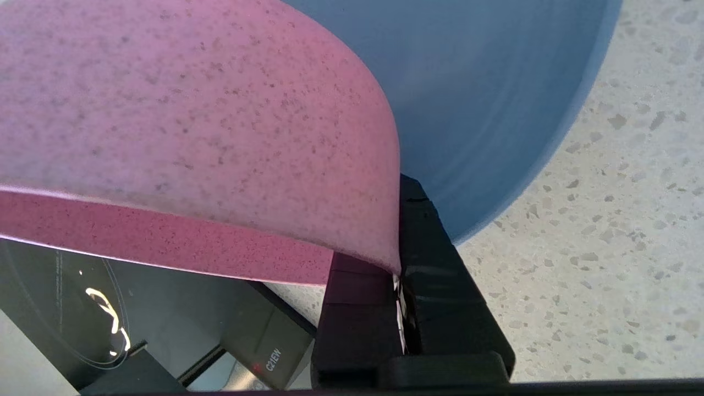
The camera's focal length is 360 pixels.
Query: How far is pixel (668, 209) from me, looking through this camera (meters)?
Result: 0.12 m
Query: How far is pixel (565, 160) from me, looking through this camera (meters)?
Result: 0.13 m
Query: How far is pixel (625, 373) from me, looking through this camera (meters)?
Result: 0.14 m
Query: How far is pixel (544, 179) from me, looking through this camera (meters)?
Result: 0.14 m
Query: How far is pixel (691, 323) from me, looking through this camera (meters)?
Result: 0.13 m
